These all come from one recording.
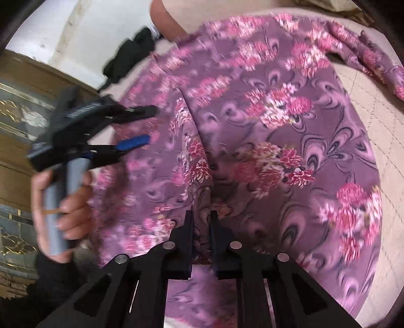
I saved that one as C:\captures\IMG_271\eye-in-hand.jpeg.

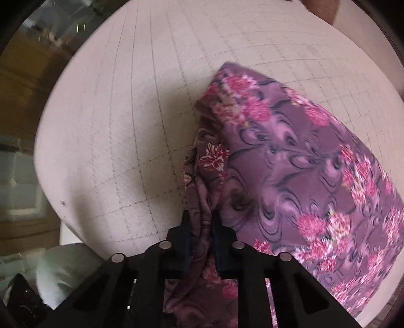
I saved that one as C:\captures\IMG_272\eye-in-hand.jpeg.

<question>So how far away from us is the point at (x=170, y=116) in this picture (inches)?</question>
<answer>about 6.4 in</answer>
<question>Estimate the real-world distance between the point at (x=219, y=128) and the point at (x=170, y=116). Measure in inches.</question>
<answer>about 2.3 in</answer>
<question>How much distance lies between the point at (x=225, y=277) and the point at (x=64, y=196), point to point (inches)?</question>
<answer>about 11.2 in</answer>
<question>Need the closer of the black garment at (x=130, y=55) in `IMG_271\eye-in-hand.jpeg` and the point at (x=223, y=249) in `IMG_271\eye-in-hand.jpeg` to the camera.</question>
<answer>the point at (x=223, y=249) in `IMG_271\eye-in-hand.jpeg`</answer>
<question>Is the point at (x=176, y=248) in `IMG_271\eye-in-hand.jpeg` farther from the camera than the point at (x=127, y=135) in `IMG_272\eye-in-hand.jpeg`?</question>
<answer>nope</answer>
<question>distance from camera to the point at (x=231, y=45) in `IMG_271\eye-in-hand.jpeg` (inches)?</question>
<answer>about 6.7 in</answer>
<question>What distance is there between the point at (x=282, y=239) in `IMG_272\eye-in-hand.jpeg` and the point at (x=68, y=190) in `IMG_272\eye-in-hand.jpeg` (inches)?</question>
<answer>about 12.3 in</answer>
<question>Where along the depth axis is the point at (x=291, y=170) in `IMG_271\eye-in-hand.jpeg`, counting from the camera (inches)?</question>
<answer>about 4.2 in</answer>
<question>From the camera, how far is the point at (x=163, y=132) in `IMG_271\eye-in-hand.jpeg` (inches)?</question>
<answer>about 8.1 in</answer>
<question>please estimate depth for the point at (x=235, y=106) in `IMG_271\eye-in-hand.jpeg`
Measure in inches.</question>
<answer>about 6.1 in</answer>
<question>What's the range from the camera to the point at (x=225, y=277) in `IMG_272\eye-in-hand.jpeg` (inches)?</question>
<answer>about 2.5 in</answer>
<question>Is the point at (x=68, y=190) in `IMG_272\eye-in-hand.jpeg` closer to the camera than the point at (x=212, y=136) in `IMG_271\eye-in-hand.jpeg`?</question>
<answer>nope</answer>
